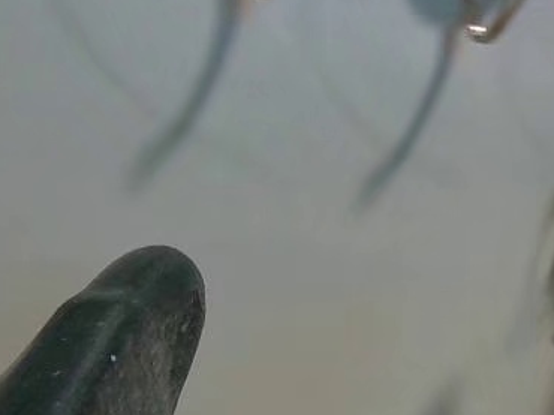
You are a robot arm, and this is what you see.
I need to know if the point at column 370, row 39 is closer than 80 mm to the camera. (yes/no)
No.
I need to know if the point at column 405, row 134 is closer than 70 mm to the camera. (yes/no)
No.
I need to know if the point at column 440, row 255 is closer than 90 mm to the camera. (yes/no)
No.
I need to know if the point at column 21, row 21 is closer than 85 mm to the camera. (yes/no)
No.
